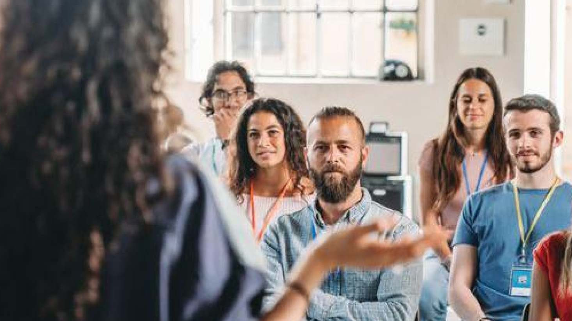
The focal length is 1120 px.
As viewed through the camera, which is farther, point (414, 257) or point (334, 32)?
point (334, 32)

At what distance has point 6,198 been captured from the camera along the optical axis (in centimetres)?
128

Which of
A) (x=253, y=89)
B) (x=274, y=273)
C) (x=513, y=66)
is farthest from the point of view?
(x=513, y=66)

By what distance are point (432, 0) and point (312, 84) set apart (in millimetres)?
1052

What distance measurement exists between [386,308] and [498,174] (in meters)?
1.83

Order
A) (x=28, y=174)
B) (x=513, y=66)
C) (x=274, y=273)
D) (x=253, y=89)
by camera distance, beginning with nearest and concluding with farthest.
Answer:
(x=28, y=174) → (x=274, y=273) → (x=253, y=89) → (x=513, y=66)

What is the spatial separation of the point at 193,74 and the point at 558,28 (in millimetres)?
2807

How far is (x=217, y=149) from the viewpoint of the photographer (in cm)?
485

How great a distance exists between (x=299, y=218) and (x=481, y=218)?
2.75 feet

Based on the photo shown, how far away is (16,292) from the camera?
1.30 m

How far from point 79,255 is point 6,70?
0.23m

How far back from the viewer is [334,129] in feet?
11.3

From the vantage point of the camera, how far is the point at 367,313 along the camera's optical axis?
3076 millimetres

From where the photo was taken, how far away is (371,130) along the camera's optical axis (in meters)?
7.52

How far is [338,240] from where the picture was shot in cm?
141

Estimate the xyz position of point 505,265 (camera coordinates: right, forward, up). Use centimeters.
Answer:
(75, 382, -36)

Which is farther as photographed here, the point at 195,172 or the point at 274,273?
the point at 274,273

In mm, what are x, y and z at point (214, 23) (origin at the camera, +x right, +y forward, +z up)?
(-549, 8604, 1054)

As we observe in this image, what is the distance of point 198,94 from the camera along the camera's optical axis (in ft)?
27.3

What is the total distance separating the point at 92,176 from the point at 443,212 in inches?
142

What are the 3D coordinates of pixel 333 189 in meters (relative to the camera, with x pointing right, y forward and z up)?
(0.14, 3.32, -0.09)

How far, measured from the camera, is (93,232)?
1.27m
